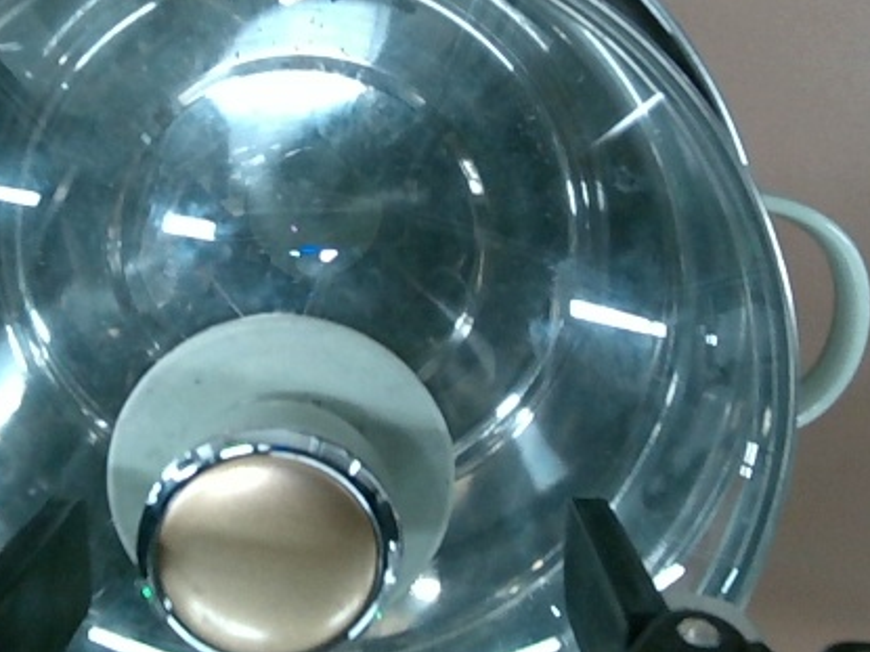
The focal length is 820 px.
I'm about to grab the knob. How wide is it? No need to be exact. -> 6 centimeters.
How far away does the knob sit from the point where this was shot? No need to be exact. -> 13 centimeters.
